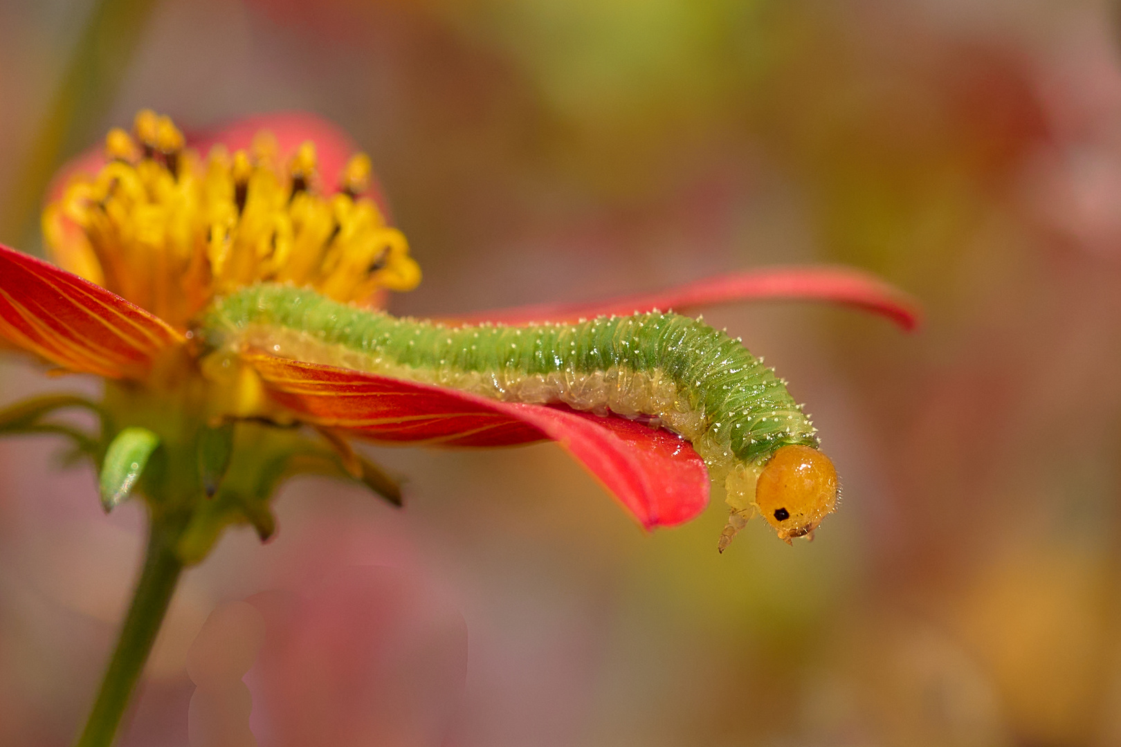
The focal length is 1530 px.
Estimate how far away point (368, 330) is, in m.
0.039
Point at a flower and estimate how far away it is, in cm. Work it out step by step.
Position in the image: (289, 232)
Opposite edges: (0, 252), (908, 319)
Apparent size = √((908 - 0)² + (319 - 252)²) = 910 px
True size ≈ 2.4 cm
Distance = focal length · true size / apparent size = 1530 · 2.4 / 910 = 4.0 cm
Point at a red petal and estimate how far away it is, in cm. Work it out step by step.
Position in the image: (733, 290)
Opposite edges: (454, 320), (915, 300)
Apparent size = √((915 - 454)² + (320 - 300)²) = 461 px
True size ≈ 1.3 cm
Distance = focal length · true size / apparent size = 1530 · 1.3 / 461 = 4.3 cm
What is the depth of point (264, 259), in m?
0.040
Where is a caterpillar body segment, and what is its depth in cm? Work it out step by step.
Position in the image: (574, 377)
Opposite edges: (215, 301), (830, 463)
Apparent size = √((830 - 215)² + (463 - 301)²) = 636 px
True size ≈ 1.5 cm
Distance = focal length · true size / apparent size = 1530 · 1.5 / 636 = 3.6 cm
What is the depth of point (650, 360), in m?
0.037
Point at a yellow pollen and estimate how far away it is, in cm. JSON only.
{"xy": [221, 224], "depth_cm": 4.0}
